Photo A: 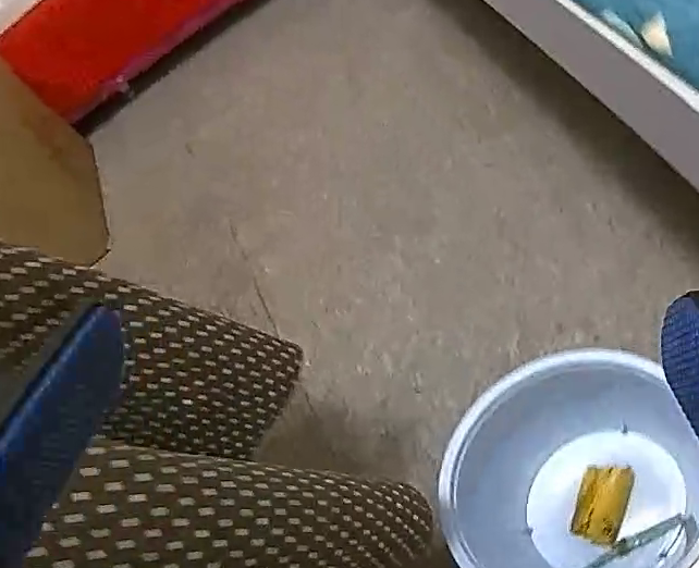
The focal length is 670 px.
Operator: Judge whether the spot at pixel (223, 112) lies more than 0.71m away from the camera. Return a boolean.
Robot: True
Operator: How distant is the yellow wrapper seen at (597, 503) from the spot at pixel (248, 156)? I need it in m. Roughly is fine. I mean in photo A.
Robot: 0.9
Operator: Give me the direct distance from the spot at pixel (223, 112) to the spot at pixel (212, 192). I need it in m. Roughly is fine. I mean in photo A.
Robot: 0.2
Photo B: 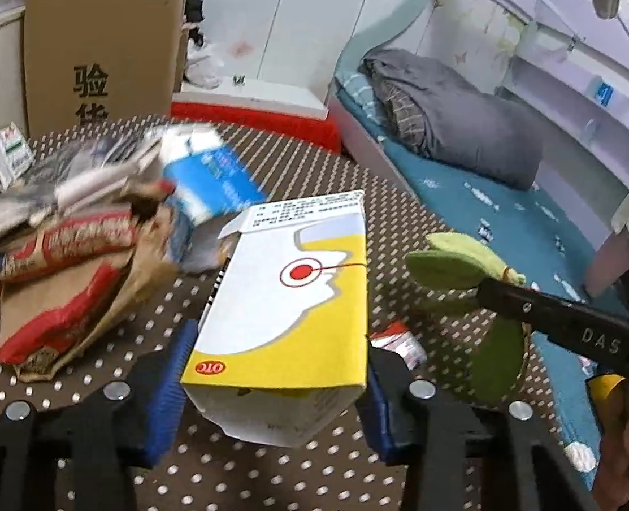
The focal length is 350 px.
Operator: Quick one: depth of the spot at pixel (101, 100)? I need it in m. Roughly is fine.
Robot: 0.8
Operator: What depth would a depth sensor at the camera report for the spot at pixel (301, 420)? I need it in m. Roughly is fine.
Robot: 0.1
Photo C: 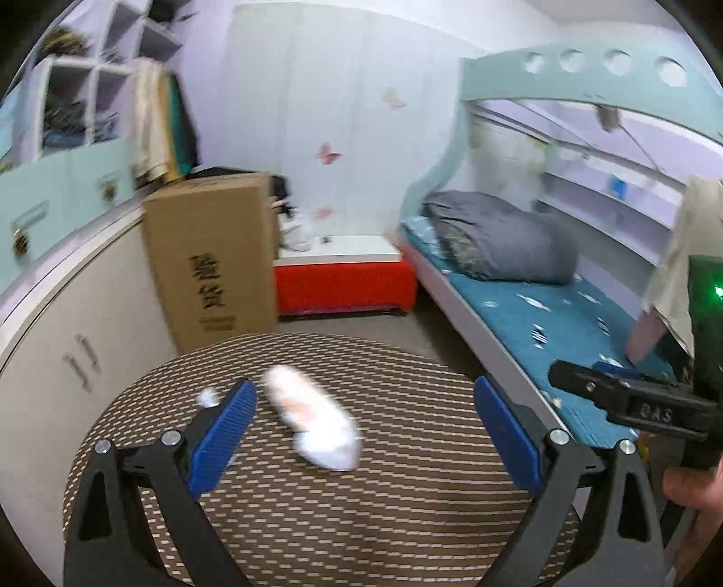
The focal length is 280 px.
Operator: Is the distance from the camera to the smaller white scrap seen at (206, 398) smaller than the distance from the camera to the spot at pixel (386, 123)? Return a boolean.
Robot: True
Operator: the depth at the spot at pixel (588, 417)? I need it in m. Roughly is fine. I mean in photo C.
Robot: 0.6
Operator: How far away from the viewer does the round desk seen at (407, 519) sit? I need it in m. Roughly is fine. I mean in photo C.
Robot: 0.2
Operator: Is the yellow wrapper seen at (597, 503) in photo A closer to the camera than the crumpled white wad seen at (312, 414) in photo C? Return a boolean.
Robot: False
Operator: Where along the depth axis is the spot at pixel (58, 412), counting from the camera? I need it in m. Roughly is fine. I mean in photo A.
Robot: 0.1
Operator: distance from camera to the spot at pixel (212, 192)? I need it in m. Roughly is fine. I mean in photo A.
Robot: 1.2
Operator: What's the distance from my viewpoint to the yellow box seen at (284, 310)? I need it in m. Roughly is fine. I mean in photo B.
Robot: 0.1
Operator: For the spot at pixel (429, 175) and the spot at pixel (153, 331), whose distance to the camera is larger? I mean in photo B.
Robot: spot at pixel (429, 175)
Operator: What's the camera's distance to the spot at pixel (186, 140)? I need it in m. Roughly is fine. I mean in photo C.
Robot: 0.8
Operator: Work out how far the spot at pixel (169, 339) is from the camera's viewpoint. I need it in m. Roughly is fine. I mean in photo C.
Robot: 0.9
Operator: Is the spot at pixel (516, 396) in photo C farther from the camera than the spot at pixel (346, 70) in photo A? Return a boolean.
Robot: False
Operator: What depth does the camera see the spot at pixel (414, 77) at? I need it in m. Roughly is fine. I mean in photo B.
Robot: 1.3
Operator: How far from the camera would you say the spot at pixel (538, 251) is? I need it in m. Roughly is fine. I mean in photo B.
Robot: 1.1
